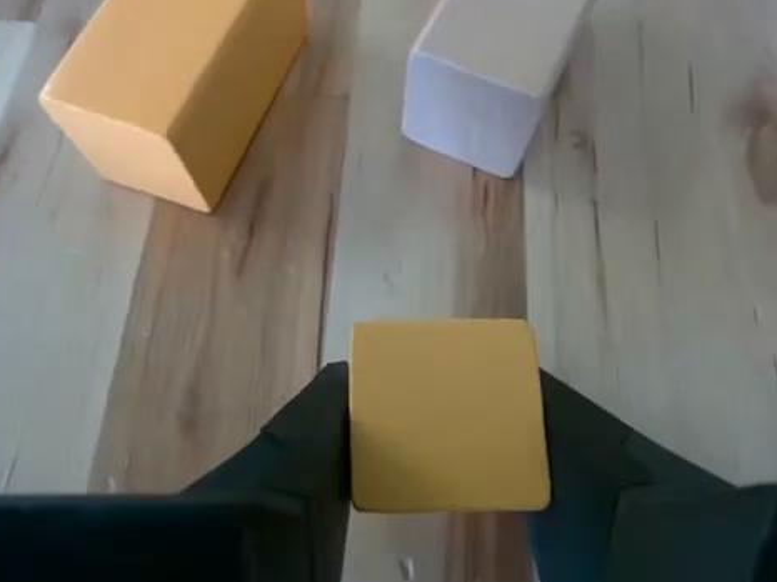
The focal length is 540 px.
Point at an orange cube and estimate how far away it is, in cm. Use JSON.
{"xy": [447, 416], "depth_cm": 8.3}
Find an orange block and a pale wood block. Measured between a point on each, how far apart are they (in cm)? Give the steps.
Orange block: pixel (175, 80), depth ≈ 10.5 cm
Pale wood block: pixel (489, 69), depth ≈ 10.7 cm
Gap across the image ≈ 6.2 cm
Depth gap = 10.7 - 10.5 = 0.2 cm
Total distance = √(gap across the image² + depth gap²) = √(6.2² + 0.2²) = 6.2 cm
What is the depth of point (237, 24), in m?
0.11
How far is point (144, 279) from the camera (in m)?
0.12
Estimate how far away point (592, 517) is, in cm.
6.9
